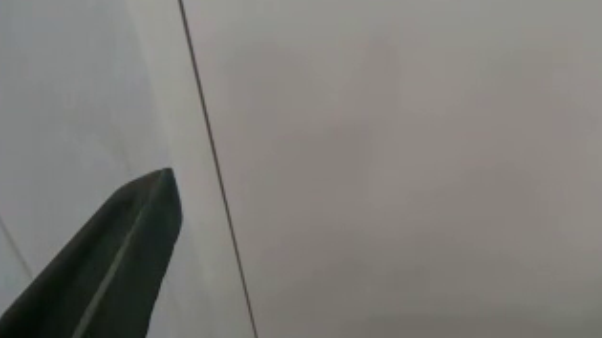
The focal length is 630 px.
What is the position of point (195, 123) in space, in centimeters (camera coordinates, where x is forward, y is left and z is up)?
(45.8, 7.3, 3.2)

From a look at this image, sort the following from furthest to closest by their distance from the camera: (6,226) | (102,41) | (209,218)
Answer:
1. (209,218)
2. (102,41)
3. (6,226)

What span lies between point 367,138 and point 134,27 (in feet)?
0.576

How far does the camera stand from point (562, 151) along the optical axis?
0.468m

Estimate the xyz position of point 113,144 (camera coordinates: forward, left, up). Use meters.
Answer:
(0.370, 0.105, 0.014)

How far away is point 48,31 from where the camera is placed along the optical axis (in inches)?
11.96

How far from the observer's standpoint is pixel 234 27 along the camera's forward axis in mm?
411

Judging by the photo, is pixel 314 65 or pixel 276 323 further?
pixel 276 323

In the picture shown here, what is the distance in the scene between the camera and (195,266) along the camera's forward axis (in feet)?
1.771

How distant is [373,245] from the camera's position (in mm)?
535

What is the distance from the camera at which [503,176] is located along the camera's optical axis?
1.588ft

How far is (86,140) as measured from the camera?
0.338 meters

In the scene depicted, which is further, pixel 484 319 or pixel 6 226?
pixel 484 319

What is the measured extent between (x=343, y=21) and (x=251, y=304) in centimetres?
29.4

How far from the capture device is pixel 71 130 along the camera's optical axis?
31.9 cm

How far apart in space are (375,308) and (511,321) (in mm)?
143

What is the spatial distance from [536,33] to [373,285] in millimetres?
270

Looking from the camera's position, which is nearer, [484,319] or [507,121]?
[507,121]

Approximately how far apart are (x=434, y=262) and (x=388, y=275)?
0.145ft

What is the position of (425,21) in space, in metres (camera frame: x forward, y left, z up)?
(0.406, -0.082, 0.096)

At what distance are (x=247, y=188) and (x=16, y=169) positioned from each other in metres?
0.239

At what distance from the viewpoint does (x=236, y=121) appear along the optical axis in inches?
17.94

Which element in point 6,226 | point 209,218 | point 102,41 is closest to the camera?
point 6,226
